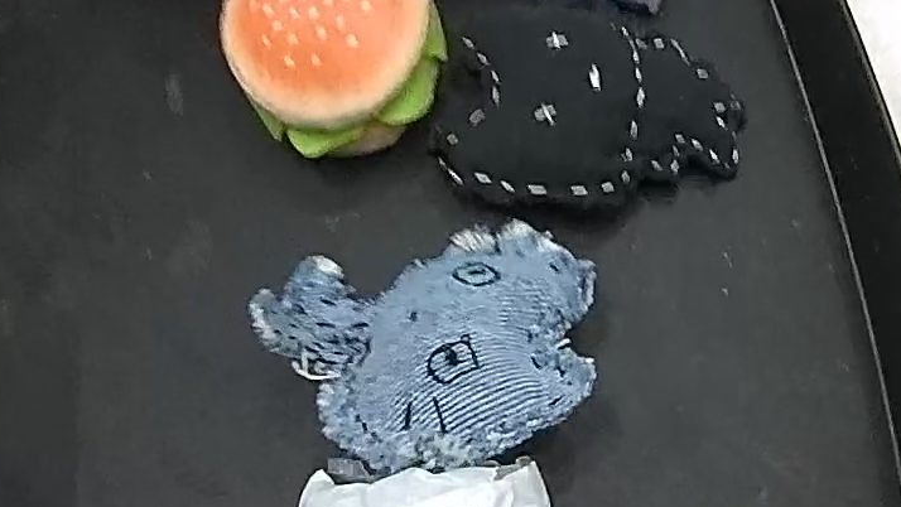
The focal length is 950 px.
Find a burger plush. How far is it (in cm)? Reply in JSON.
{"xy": [335, 43], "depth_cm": 19.4}
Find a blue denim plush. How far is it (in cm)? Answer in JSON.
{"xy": [443, 358], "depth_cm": 17.5}
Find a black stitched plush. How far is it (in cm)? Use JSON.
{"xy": [589, 116], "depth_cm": 19.6}
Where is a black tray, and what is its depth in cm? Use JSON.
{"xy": [101, 212], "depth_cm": 22.6}
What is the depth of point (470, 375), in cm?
17.2
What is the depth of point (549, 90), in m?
0.20
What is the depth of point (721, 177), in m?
0.20
